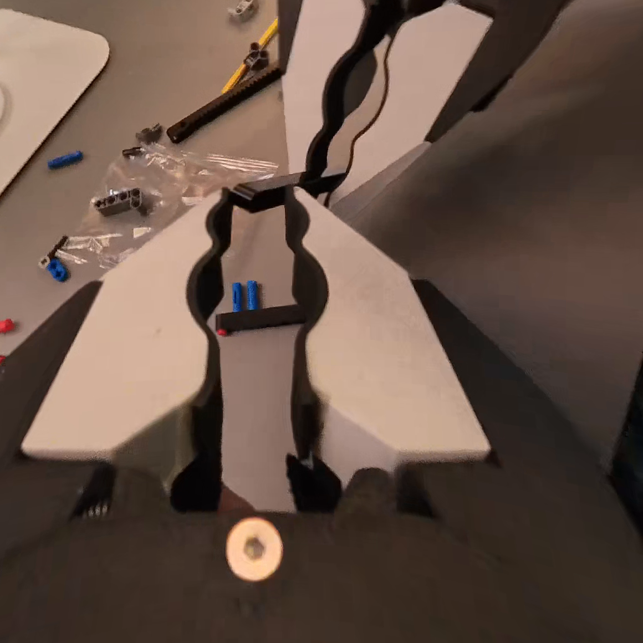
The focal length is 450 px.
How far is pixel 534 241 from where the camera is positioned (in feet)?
0.73

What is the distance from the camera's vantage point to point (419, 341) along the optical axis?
0.280ft

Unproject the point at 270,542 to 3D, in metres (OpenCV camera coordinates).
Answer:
(-0.007, 0.024, 0.056)

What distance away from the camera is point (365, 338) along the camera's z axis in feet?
0.28

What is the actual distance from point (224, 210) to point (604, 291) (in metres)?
0.18

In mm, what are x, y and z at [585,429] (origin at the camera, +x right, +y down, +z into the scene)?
(99, 38, 202)

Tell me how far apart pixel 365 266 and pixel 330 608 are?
64mm

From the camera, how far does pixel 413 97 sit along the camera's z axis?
145 mm

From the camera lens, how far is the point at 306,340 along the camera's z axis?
83mm

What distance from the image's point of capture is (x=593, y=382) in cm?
20.6

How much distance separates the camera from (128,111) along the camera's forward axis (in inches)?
10.67

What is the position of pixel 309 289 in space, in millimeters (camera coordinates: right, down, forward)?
(-4, -9, 102)

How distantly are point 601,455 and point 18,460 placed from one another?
0.664 feet

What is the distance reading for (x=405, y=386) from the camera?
78 mm

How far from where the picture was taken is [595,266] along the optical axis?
0.714ft
